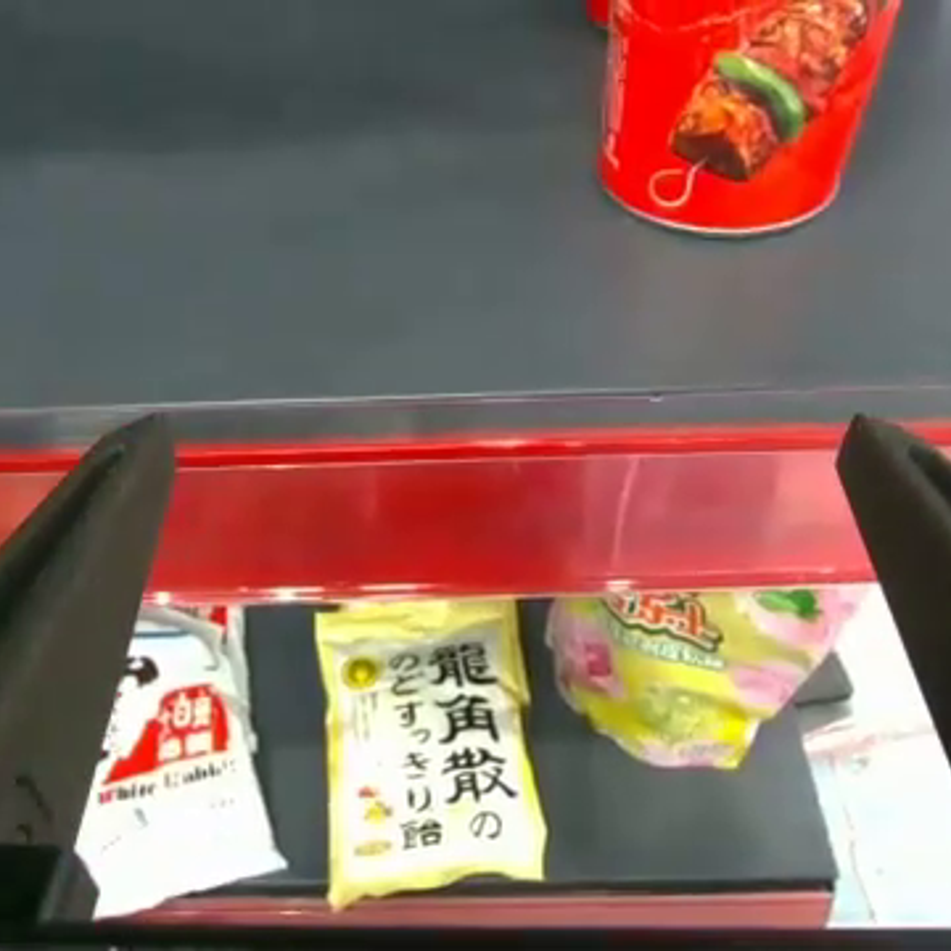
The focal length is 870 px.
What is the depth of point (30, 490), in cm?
19.9
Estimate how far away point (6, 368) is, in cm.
20.8
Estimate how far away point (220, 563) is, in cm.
20.7
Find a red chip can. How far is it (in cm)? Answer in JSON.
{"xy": [740, 80], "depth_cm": 19.1}
